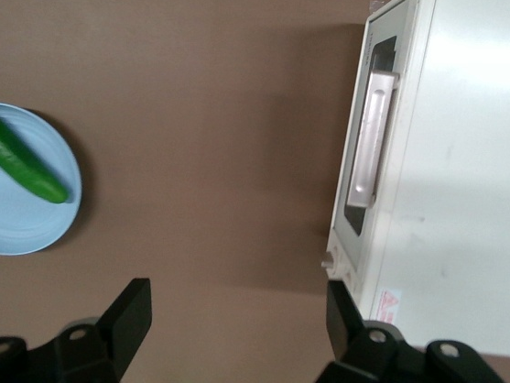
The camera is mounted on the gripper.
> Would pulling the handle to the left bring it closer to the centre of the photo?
Yes
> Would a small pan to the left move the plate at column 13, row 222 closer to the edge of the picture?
No
